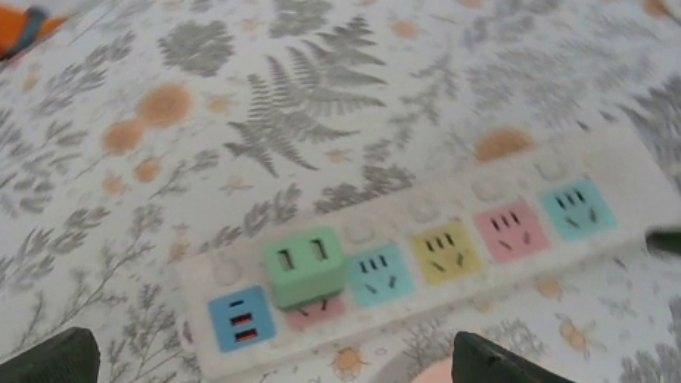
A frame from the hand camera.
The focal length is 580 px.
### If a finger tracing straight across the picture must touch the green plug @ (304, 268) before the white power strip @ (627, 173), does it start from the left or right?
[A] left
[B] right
[A] left

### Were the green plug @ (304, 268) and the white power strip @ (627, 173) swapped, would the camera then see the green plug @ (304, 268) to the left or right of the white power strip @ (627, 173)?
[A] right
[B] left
[A] right

